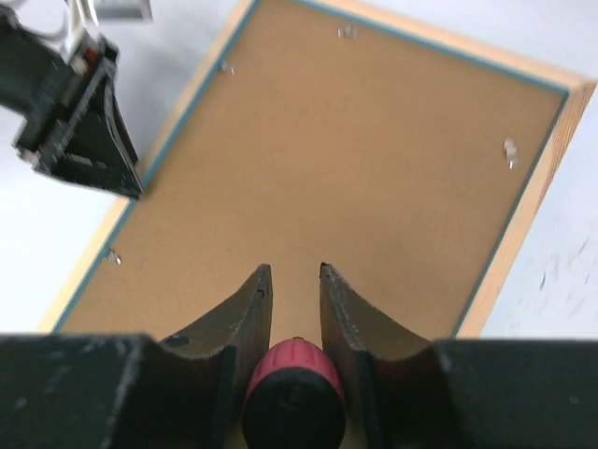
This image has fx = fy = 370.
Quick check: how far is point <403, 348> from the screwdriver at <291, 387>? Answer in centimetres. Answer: 2.6 cm
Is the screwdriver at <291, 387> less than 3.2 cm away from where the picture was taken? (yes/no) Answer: no
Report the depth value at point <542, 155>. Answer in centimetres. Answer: 30.8 cm
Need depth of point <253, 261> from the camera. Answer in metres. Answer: 0.321 m
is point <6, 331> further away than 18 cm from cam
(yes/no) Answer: yes
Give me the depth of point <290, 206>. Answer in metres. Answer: 0.328 m
